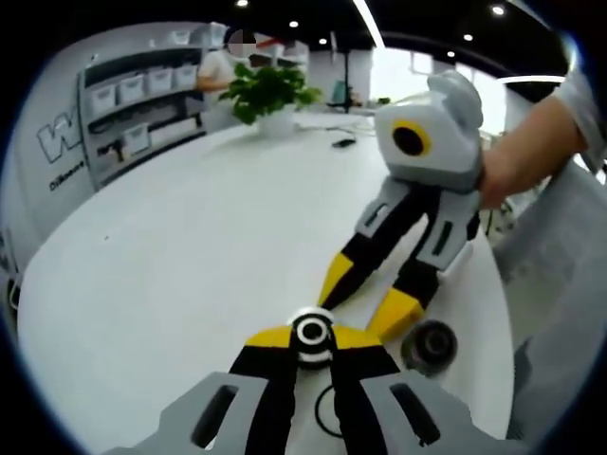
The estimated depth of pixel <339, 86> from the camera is 156.5 cm.
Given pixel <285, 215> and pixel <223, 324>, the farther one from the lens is pixel <285, 215>.
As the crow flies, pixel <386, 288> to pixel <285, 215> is 15.8 cm.
